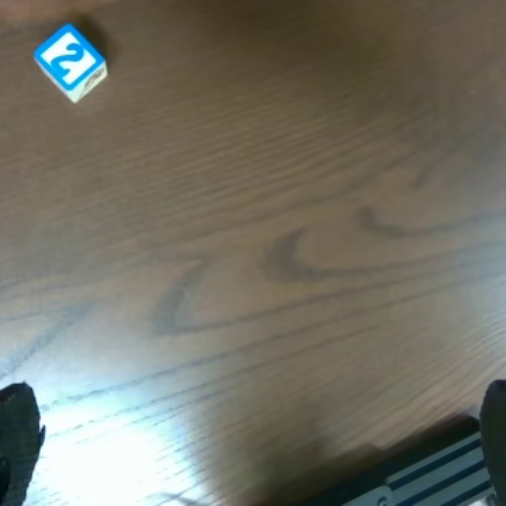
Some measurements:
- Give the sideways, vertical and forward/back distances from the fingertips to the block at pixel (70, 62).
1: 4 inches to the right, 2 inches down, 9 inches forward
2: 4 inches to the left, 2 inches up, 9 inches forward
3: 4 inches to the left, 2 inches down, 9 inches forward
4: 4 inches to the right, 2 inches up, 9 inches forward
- 2
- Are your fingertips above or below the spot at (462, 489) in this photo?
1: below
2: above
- 2
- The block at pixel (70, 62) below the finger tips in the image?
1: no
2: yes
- 1
